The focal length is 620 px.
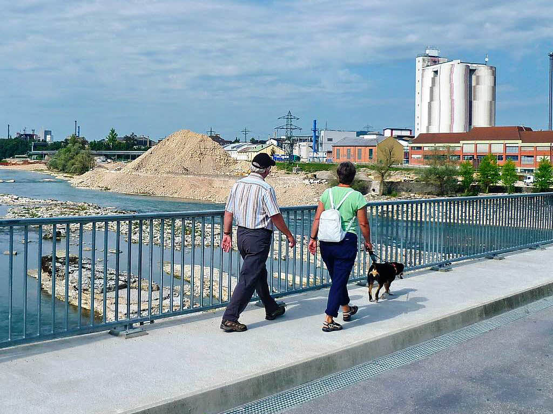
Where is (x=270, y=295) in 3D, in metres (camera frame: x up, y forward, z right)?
(-1.06, 7.44, -0.07)

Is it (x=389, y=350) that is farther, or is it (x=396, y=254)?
(x=396, y=254)

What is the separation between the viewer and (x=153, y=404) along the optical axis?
439 cm

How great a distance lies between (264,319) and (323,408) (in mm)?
2312

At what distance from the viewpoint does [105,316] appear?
613 centimetres

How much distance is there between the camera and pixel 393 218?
961 cm

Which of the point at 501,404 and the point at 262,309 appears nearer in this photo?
the point at 501,404

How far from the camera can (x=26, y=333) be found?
557 centimetres

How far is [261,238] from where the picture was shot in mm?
6340

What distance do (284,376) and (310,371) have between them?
0.34 m

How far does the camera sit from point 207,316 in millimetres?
7129

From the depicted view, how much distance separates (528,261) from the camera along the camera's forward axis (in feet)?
38.6

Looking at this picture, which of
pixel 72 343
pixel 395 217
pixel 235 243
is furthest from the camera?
pixel 235 243

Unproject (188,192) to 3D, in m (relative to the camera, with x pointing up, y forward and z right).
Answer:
(1.86, 77.81, -11.01)

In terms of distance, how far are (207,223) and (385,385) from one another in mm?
2897

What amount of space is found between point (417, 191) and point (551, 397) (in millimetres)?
73024

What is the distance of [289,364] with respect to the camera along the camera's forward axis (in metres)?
5.42

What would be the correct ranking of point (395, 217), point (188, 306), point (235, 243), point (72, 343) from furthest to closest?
point (235, 243) → point (395, 217) → point (188, 306) → point (72, 343)

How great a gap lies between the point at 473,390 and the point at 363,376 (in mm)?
959

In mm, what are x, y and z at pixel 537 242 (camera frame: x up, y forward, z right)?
(-783, 13523, 5691)

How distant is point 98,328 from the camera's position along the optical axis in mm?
6035

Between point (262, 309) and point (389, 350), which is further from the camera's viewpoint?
point (262, 309)

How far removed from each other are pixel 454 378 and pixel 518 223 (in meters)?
8.03
